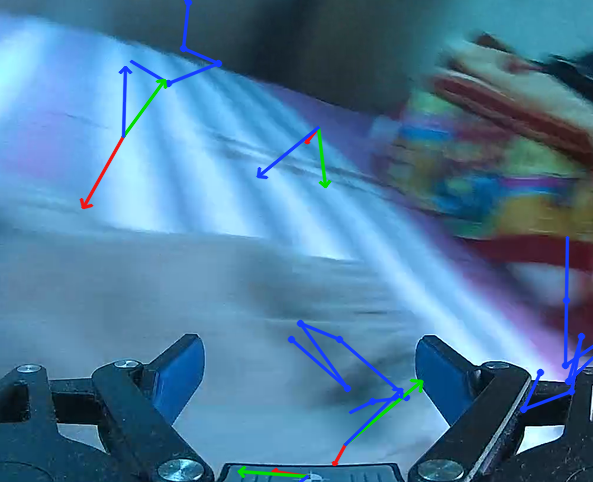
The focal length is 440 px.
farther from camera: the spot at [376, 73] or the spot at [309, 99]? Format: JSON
{"value": "spot at [376, 73]"}
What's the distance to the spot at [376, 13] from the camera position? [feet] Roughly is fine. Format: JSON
{"value_ft": 6}
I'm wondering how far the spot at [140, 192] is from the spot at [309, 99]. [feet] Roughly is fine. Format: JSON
{"value_ft": 4}
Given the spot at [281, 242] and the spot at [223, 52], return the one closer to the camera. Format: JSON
{"value": "spot at [281, 242]"}
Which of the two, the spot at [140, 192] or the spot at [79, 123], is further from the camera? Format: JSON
{"value": "spot at [79, 123]"}
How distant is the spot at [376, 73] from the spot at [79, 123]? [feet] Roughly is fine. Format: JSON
{"value_ft": 5}
